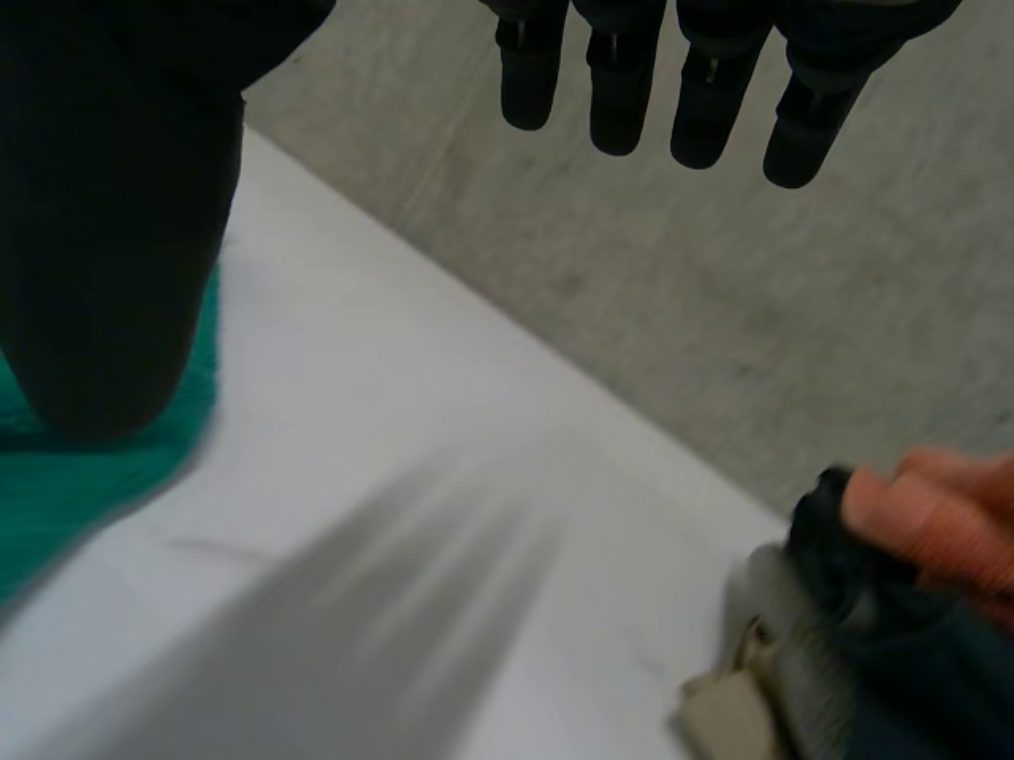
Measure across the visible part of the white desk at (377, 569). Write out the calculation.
Physical size ~ 24.4 cm
Edge pixels: (186, 474), (670, 717)
Size in the image = sqrt((670 - 186)**2 + (717 - 474)**2) = 542 px
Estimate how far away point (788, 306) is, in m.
0.621
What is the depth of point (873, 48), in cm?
7.0
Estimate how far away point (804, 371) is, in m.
0.629
